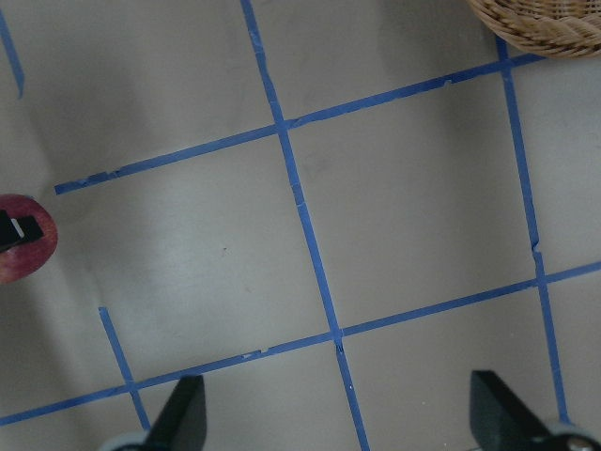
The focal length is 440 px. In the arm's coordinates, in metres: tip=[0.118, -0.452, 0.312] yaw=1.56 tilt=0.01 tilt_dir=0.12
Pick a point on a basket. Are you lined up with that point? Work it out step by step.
Basket: pixel (558, 28)
Spot straight below the gripper: (313, 242)
Offset right in the picture ≈ 0.228 m
Offset up in the picture ≈ 0.204 m
Picture right, in the arm's axes = (cos(yaw), sin(yaw)) = (cos(1.56), sin(1.56)) = (0.011, 1.000)
Picture up, in the arm's axes = (-sin(yaw), cos(yaw)) = (-1.000, 0.011)
Move = offset right × picture right + offset up × picture up = 0.228 × (0.011, 1.000) + 0.204 × (-1.000, 0.011) = (-0.201, 0.230) m
Goal = tip + move = (0.118, -0.452) + (-0.201, 0.230) = (-0.083, -0.222) m
Length of the move = √((-0.201)² + 0.230²) = 0.305 m
Lined up (within 0.02 m)? 0.305 ≥ 0.02, so no
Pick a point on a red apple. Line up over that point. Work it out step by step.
Red apple: pixel (23, 258)
Spot straight below the gripper: (313, 242)
Offset right in the picture ≈ -0.268 m
Offset up in the picture ≈ 0.003 m
Picture right, in the arm's axes = (cos(yaw), sin(yaw)) = (cos(1.56), sin(1.56)) = (0.011, 1.000)
Picture up, in the arm's axes = (-sin(yaw), cos(yaw)) = (-1.000, 0.011)
Move = offset right × picture right + offset up × picture up = -0.268 × (0.011, 1.000) + 0.003 × (-1.000, 0.011) = (-0.006, -0.268) m
Goal = tip + move = (0.118, -0.452) + (-0.006, -0.268) = (0.112, -0.720) m
Length of the move = √((-0.006)² + (-0.268)²) = 0.268 m
Already lined up (within 0.02 m)? 0.268 ≥ 0.02, so no
